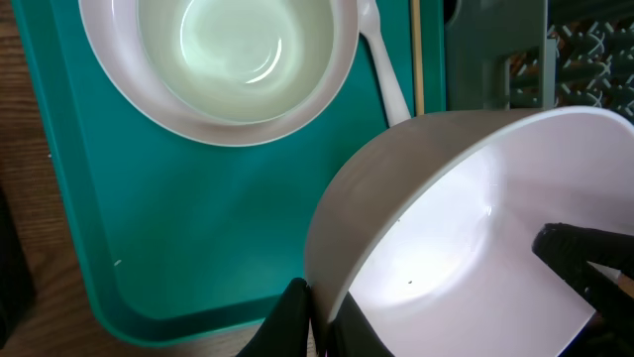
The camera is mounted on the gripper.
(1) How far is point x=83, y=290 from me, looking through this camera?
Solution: 24.7 cm
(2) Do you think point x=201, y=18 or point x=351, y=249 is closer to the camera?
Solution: Point x=351, y=249
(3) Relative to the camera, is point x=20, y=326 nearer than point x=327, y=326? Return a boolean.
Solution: False
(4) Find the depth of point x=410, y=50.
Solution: 27.8 cm
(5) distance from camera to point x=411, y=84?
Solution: 28.4 cm
